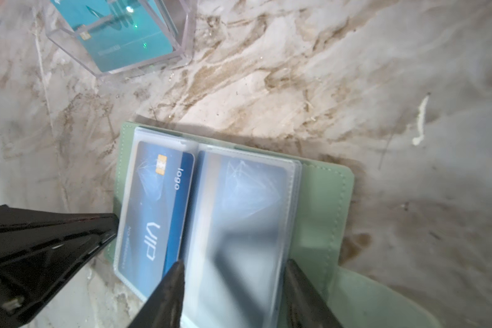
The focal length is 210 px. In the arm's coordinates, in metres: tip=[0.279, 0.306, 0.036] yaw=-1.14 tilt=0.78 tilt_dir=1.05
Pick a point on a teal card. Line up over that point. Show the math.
Teal card: pixel (111, 24)
Where the gripper would land: (236, 268)
Gap right in the picture ≈ -0.084 m
Gap up in the picture ≈ 0.138 m
Picture right, in the arm's axes = (cos(yaw), sin(yaw)) = (cos(-1.14), sin(-1.14)) = (0.418, -0.909)
Picture up, in the arm's axes = (-sin(yaw), cos(yaw)) = (0.909, 0.418)
Move = gap right × picture right + gap up × picture up = -0.084 × (0.418, -0.909) + 0.138 × (0.909, 0.418) = (0.090, 0.134) m
Target = tip + move = (0.279, 0.306) + (0.090, 0.134) = (0.369, 0.440) m
Length of the move = √(0.090² + 0.134²) = 0.161 m
Lined up already (within 0.02 m)? 0.161 ≥ 0.02, so no
